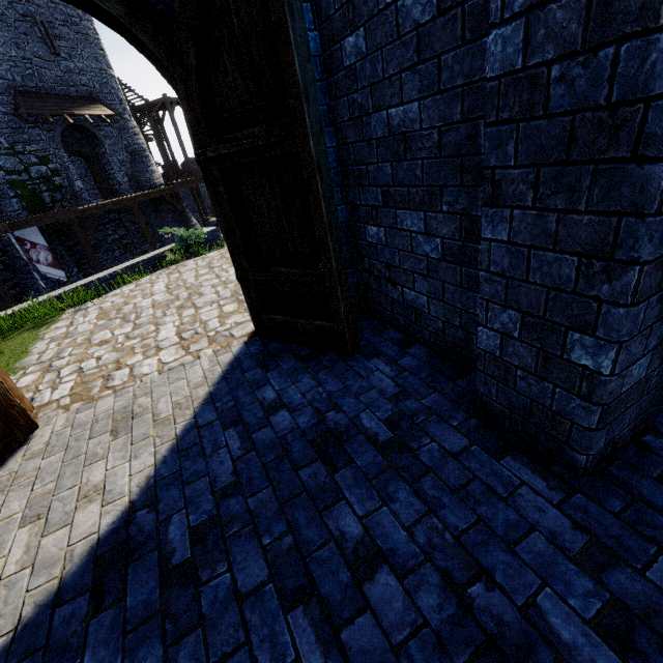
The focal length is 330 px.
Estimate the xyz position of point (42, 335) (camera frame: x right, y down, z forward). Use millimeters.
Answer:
(-5130, 64, 5895)

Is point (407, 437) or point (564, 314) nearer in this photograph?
point (564, 314)

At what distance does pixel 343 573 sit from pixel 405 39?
3278 mm

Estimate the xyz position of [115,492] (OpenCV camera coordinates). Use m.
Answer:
(-1.62, 1.21, 2.48)

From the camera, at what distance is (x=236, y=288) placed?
6121 mm

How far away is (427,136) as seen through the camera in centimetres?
235

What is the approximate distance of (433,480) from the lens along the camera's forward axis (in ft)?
6.90

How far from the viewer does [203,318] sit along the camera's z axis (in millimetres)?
5152

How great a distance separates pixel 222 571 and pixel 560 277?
7.78 ft

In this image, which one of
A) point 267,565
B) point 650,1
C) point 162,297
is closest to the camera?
point 650,1

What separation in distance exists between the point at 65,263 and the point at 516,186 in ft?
73.7

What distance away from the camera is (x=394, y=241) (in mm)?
3156

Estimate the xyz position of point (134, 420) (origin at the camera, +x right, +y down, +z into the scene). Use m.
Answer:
(-1.91, 0.86, 3.21)

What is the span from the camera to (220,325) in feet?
15.8

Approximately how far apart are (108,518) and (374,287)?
311 centimetres

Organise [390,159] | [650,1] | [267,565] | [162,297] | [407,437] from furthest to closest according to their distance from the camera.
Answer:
[162,297] > [390,159] > [407,437] > [267,565] > [650,1]

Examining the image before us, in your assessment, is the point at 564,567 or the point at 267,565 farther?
the point at 267,565

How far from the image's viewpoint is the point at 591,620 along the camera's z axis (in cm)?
142

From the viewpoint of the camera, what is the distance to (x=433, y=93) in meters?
2.18

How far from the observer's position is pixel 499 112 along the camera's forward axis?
5.11 feet

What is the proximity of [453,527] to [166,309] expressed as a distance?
558cm

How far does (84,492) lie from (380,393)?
8.04 ft

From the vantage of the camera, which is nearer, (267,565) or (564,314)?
(564,314)
